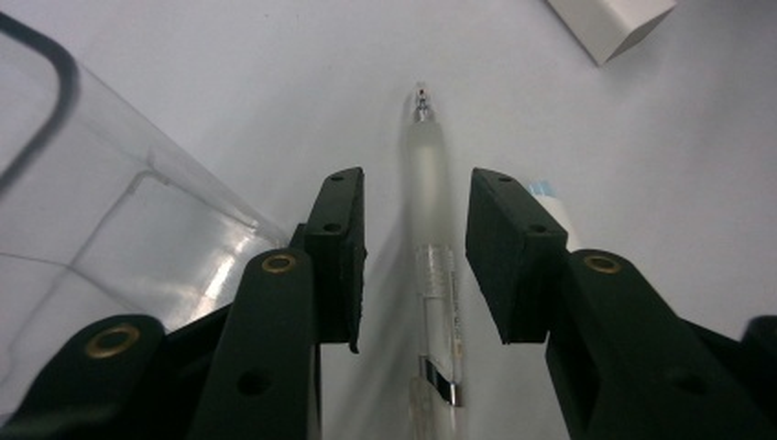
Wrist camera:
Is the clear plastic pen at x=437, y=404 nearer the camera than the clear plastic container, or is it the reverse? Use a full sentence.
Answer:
Measured from the camera, the closer of the clear plastic pen at x=437, y=404 and the clear plastic container is the clear plastic pen.
